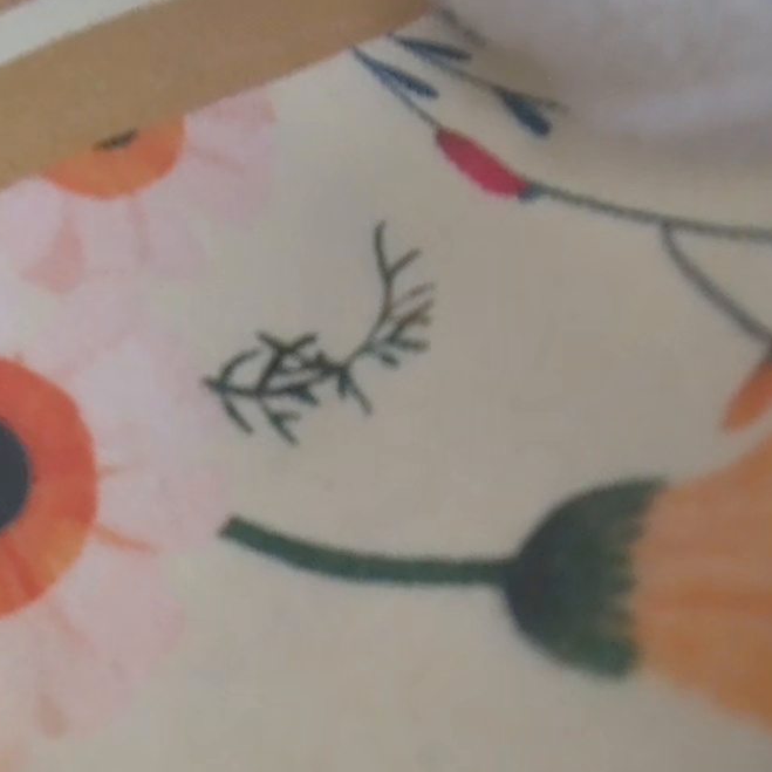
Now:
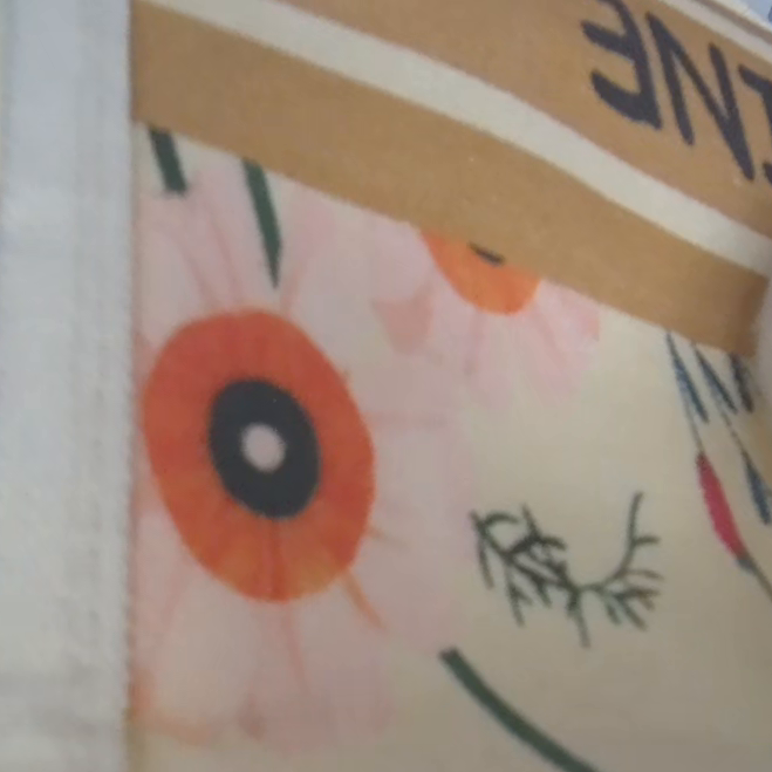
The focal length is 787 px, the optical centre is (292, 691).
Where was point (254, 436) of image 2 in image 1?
moved
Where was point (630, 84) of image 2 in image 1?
out of view
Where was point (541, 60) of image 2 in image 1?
out of view
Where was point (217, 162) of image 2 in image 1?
moved
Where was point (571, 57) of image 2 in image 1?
out of view
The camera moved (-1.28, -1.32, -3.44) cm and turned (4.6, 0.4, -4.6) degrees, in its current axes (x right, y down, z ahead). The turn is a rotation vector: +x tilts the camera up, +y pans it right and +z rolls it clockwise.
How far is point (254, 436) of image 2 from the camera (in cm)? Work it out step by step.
Same point in image 1: it moved, so can't triangulate
Estimated depth ≈ 8.0 cm
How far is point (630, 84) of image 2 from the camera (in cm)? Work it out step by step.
Same point in image 1: out of view, so can't triangulate
Estimated depth ≈ 12.6 cm
